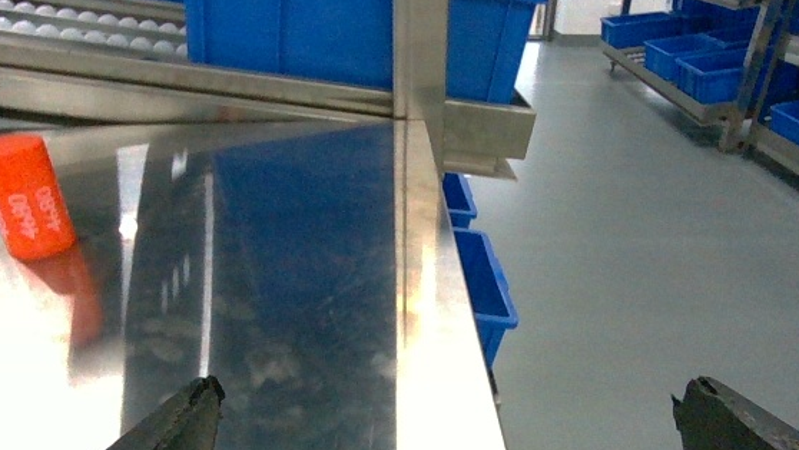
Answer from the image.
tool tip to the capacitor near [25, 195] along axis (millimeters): 300
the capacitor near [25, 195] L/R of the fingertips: left
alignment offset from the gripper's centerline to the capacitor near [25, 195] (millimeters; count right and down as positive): (-279, 93)
